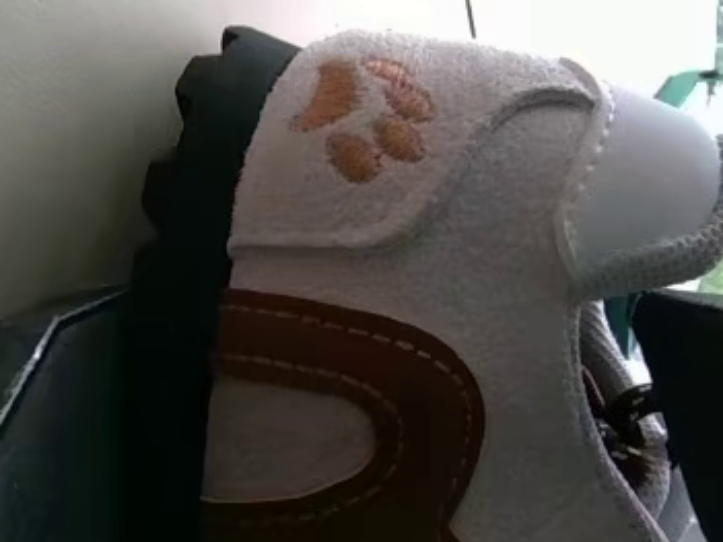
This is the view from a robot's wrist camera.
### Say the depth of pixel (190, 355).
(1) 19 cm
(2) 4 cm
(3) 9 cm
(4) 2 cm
(3) 9 cm

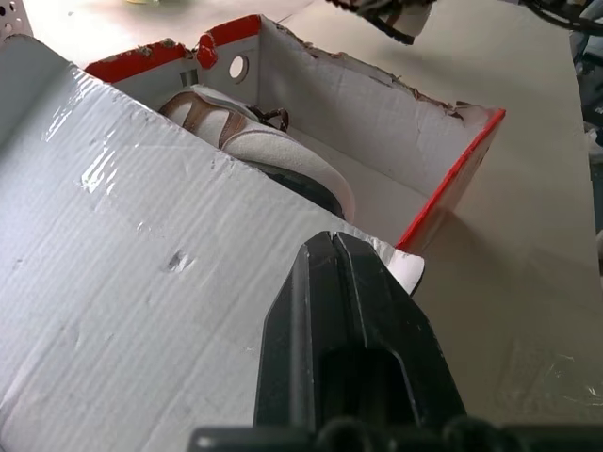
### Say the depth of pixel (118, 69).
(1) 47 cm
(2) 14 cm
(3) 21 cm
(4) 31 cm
(3) 21 cm

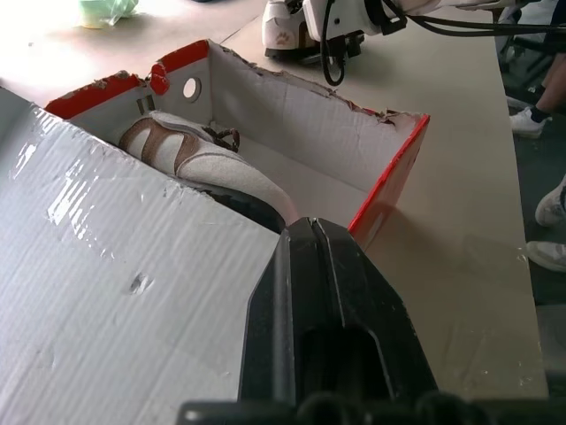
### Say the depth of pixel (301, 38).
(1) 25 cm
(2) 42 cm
(2) 42 cm

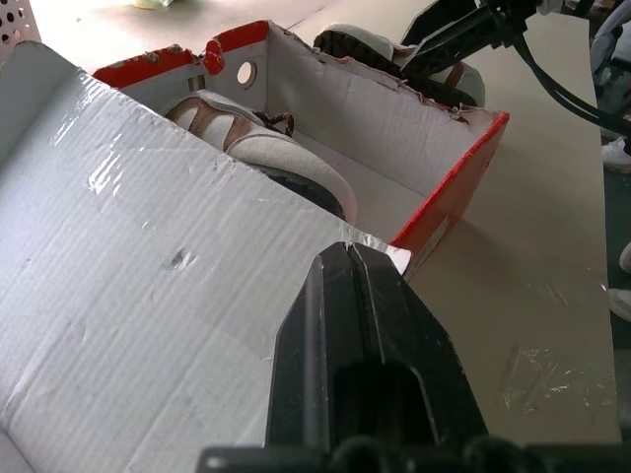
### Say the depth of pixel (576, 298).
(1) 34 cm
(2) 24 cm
(2) 24 cm

